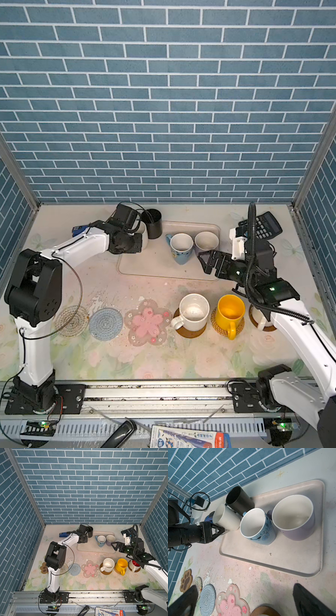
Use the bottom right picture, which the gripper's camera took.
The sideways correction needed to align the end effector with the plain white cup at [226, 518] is 6 cm left.
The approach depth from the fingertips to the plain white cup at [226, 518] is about 29 cm.
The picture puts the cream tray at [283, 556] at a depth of 28 cm.
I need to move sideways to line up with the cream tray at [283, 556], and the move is 12 cm right.
